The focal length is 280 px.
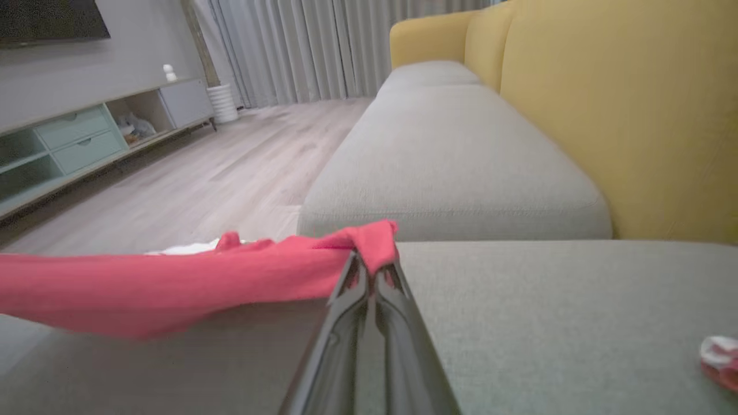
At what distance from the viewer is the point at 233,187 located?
4.996ft

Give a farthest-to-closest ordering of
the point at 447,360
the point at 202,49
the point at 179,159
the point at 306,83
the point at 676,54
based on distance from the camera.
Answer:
1. the point at 306,83
2. the point at 202,49
3. the point at 179,159
4. the point at 676,54
5. the point at 447,360

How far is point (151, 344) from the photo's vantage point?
24.8cm

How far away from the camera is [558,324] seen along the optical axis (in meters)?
0.22

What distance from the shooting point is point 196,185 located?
1623 millimetres

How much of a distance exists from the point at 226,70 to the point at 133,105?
1.47 metres

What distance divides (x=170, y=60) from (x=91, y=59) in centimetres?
76.4

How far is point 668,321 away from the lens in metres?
0.22

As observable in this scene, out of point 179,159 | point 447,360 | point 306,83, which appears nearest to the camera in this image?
point 447,360

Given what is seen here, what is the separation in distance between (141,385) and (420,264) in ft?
0.88

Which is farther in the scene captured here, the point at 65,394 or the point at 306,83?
the point at 306,83

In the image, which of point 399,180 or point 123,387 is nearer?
point 123,387

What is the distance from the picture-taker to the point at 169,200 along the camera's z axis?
1.49 meters

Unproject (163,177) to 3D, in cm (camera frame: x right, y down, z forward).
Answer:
(-134.4, -34.7, 182.2)

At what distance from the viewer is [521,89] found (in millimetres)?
964

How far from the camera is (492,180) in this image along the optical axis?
1.614 ft

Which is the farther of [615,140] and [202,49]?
[202,49]

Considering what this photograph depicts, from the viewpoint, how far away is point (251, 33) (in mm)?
3149

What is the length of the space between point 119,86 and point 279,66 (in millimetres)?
1665

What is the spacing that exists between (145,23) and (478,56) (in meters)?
2.78

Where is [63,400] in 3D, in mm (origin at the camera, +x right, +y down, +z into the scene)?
(-247, 138, 212)

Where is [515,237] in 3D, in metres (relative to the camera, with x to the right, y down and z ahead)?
(0.235, 0.011, 0.453)

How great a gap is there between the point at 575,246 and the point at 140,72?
10.674 ft
